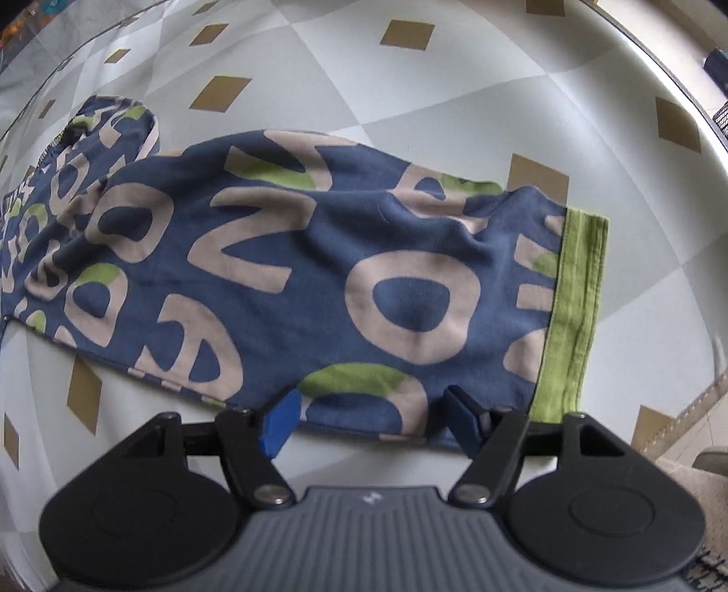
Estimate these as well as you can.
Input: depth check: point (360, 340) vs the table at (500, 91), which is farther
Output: The table at (500, 91) is the farther one.
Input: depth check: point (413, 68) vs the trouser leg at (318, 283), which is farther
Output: Point (413, 68) is the farther one.
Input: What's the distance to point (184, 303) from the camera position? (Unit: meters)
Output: Looks like 0.176 meters.
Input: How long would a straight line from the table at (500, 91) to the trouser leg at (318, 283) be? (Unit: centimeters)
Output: That's roughly 20.2 centimeters.
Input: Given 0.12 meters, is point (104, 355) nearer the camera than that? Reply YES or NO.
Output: NO.
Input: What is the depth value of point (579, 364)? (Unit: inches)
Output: Somewhere near 6.1 inches.
